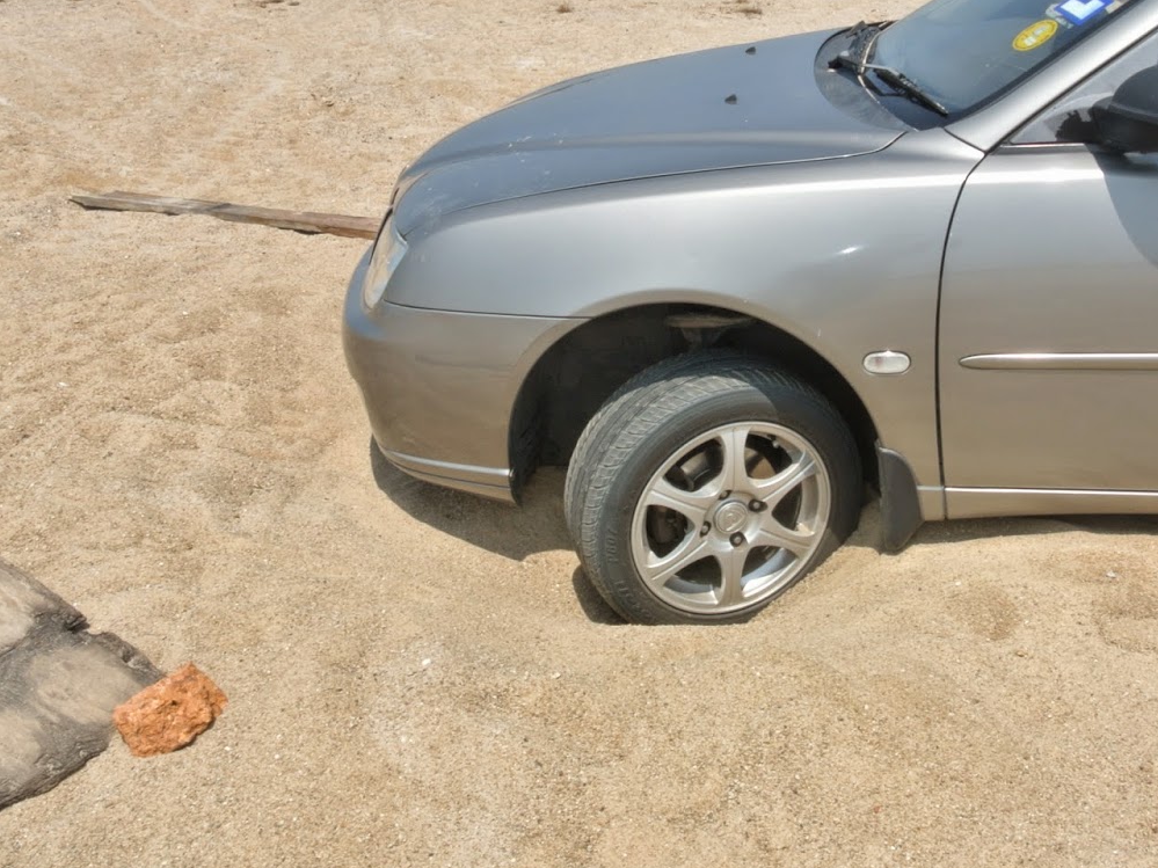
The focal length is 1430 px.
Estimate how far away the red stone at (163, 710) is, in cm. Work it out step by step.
Opposite edges: (125, 743), (216, 684)
True span: about 25.6 cm
Apparent span = sqrt((216 - 125)^2 + (743 - 684)^2) = 108 px
Depth = focal length * true span / apparent span = 1430 * 25.6 / 108 = 339.0 cm
